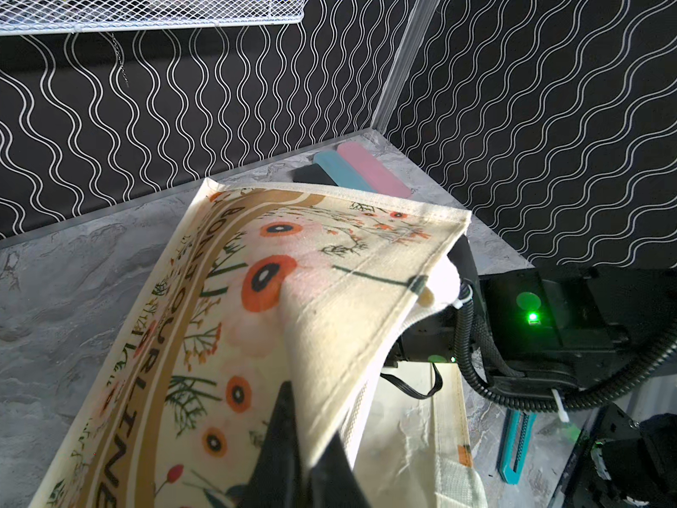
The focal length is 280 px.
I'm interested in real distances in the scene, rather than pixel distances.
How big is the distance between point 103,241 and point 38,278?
94 mm

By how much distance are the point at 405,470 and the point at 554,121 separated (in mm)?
630

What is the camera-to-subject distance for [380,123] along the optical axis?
2.878ft

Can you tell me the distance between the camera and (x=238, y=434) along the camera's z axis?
0.364 feet

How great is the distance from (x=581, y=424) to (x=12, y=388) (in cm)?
79.1

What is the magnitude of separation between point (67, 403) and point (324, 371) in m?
0.420

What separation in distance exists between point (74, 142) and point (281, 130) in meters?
0.395

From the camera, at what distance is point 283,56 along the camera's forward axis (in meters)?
0.532

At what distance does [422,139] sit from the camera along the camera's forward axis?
2.671 feet

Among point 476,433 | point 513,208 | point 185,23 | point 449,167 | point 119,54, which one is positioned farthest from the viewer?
point 449,167

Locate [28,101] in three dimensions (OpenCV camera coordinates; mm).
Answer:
(-410, -188, 321)

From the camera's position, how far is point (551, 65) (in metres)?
0.559

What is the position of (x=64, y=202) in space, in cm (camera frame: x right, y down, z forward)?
(-46.8, -8.2, 43.1)

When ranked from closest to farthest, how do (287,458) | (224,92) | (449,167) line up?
(287,458) → (224,92) → (449,167)

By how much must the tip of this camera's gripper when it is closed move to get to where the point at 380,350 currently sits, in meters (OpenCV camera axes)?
(0.024, -0.017, -0.002)

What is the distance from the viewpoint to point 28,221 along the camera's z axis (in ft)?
1.353

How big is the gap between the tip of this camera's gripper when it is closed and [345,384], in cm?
2.3

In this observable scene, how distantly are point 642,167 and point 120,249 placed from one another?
0.878m

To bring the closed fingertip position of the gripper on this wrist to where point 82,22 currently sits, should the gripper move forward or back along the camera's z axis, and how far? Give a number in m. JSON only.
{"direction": "forward", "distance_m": 0.125}

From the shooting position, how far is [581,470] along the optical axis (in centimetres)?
44.4

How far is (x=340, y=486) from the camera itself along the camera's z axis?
0.060 meters

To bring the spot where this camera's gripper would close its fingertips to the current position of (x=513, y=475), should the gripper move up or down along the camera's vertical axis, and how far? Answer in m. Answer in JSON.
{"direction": "down", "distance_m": 0.228}

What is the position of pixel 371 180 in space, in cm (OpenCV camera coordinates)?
(7.5, -16.5, 68.2)

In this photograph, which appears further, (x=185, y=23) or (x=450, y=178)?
(x=450, y=178)

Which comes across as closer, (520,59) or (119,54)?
(119,54)

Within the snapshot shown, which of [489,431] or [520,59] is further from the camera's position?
[520,59]

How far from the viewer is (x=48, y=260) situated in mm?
388
